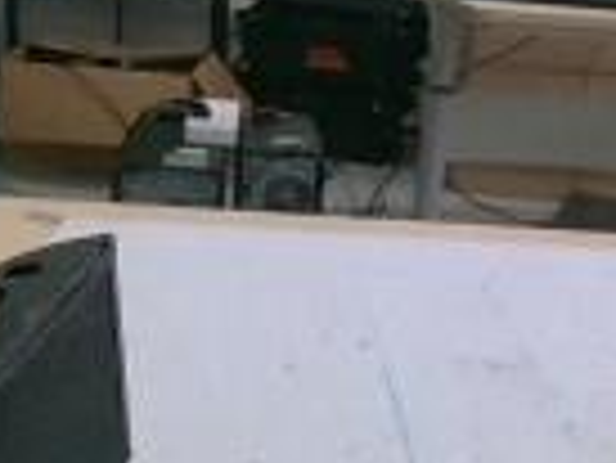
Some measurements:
camera-nearest of the spot at (290,24) and the spot at (595,47): spot at (595,47)
nearer the camera, the spot at (240,78) or the spot at (132,87): spot at (132,87)
Distance (the spot at (595,47), the spot at (78,276)) (cm): 251
the spot at (523,159) distance from viewpoint (cm): 203
3D distance between the spot at (523,159) and the spot at (132,87) (cm): 104
the spot at (519,182) distance from lens (cm): 272
sensor-to-spot at (78,276) distance (cm): 9
